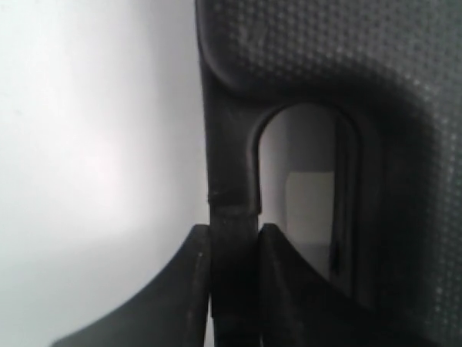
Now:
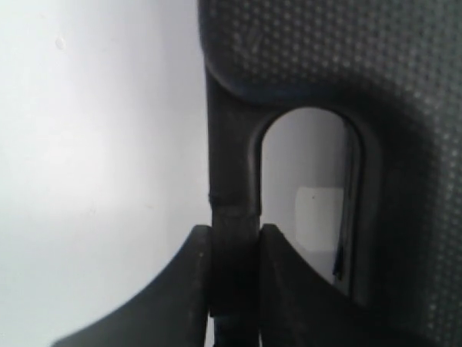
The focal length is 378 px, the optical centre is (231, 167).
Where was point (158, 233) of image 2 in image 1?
out of view
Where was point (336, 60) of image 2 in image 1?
moved
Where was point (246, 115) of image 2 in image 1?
moved
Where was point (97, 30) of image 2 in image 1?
out of view
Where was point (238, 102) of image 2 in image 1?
moved
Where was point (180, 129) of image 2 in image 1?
out of view
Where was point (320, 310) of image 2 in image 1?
on the gripper
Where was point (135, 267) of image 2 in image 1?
out of view
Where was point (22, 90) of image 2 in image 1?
out of view
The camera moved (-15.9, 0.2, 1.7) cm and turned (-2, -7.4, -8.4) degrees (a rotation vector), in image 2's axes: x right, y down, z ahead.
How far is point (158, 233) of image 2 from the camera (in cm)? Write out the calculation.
In image 1: out of view, so can't triangulate
Depth ≈ 17.8 cm
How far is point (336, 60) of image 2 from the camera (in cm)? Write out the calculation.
In image 1: it moved, so can't triangulate
Depth ≈ 8.2 cm
